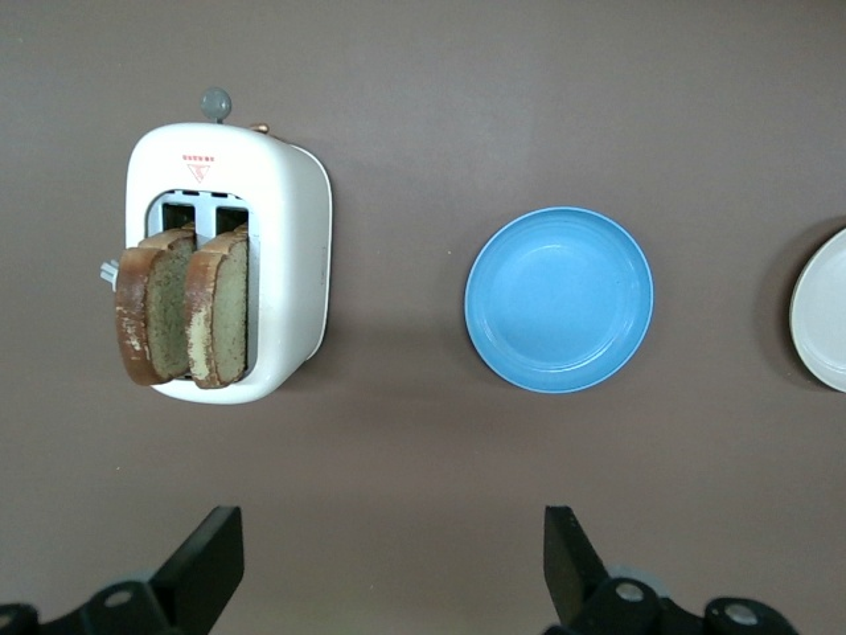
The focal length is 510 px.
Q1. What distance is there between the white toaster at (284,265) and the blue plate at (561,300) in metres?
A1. 0.301 m

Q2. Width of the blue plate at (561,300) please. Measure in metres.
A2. 0.198 m

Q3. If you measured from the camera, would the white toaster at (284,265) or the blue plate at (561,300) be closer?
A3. the white toaster

